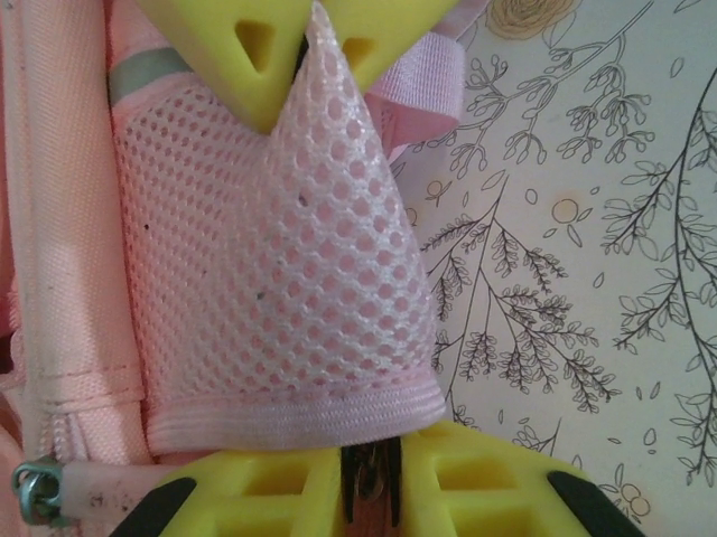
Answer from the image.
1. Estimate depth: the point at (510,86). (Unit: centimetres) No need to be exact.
18 centimetres
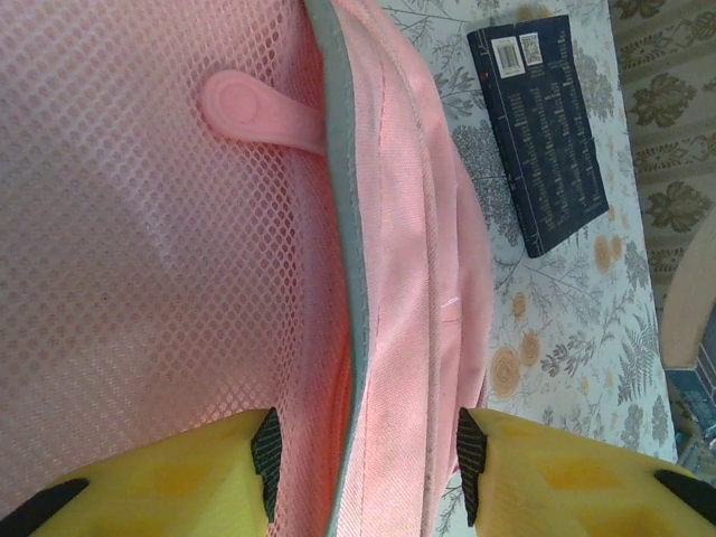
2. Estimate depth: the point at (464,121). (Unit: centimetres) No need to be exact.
32 centimetres
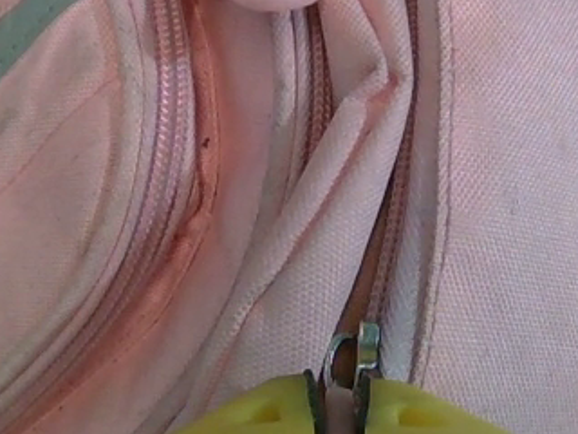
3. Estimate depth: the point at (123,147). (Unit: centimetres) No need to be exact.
13 centimetres
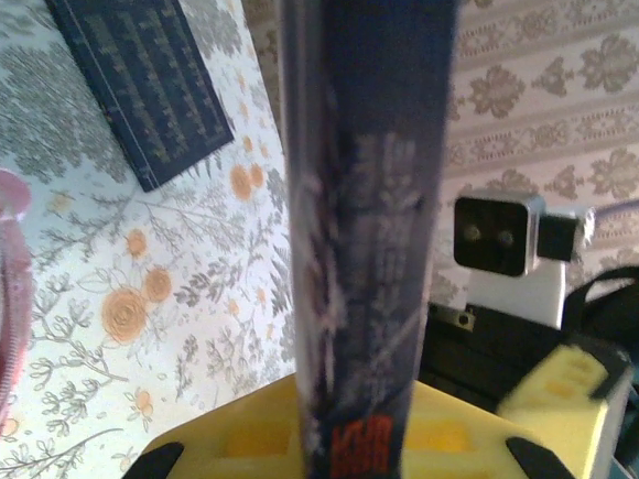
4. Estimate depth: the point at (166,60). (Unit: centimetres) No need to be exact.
38 centimetres
